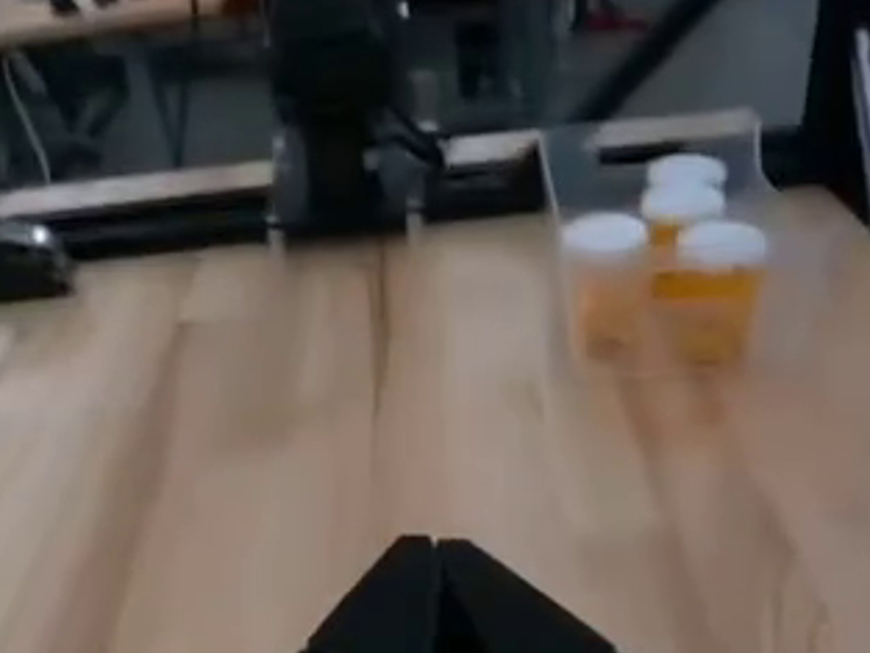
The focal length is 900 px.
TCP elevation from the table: 21.2 cm
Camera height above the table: 29.3 cm
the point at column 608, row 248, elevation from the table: 7.4 cm
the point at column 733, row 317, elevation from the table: 3.9 cm
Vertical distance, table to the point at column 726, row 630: 0.0 cm
